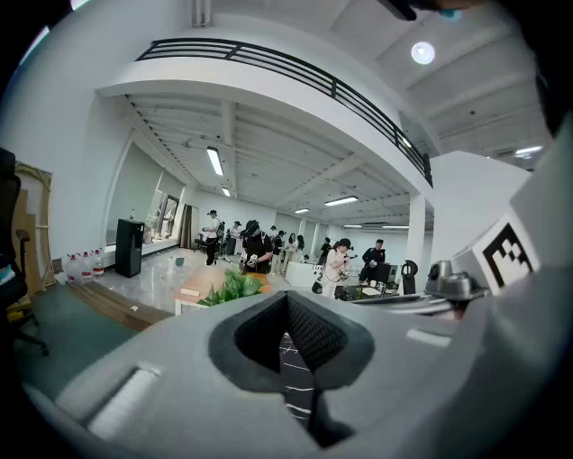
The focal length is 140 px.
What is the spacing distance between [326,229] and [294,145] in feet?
12.066

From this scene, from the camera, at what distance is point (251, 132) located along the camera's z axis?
1855 mm

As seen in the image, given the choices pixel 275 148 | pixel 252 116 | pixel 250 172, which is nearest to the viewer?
pixel 252 116

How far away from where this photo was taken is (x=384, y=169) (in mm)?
1726

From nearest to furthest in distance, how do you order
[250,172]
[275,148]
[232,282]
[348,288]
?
[232,282] → [348,288] → [275,148] → [250,172]

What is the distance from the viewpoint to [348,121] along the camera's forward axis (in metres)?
1.270

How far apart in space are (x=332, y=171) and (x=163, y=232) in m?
5.595

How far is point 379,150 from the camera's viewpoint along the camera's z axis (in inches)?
58.24

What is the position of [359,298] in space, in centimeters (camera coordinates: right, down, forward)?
(95.2, 90.5, 156.1)

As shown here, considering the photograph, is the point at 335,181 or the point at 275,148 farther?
the point at 335,181

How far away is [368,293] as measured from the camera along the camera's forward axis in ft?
5.721

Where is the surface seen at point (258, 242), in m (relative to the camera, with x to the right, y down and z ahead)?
(-0.439, 0.196, 2.071)

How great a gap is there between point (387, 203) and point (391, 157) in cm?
208.8

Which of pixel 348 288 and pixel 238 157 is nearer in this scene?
pixel 348 288

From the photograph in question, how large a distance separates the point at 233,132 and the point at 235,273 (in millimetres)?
2257

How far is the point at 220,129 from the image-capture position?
5.914ft

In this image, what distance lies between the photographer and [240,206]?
517.2 cm

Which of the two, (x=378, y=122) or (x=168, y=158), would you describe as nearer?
(x=378, y=122)

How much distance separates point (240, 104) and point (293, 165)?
162.5 cm

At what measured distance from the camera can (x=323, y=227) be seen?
5.140m

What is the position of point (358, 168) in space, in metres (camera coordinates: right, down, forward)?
(1.387, -1.184, 2.318)

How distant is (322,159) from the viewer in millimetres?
2287

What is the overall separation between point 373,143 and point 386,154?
30.2cm
